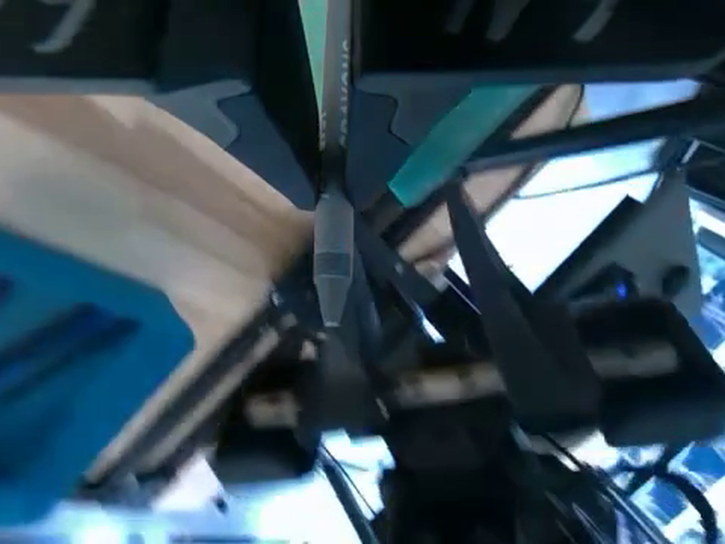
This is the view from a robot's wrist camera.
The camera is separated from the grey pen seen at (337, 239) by 10.0 cm.
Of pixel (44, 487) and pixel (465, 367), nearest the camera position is pixel (465, 367).
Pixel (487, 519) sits 17.7 cm from the camera.
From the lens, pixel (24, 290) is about 40.5 cm away.
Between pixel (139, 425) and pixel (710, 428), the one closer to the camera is pixel (710, 428).
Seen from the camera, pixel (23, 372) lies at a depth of 44.5 cm.
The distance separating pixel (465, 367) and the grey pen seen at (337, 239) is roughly 11.3 cm.
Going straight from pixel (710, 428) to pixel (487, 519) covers 8.1 cm.
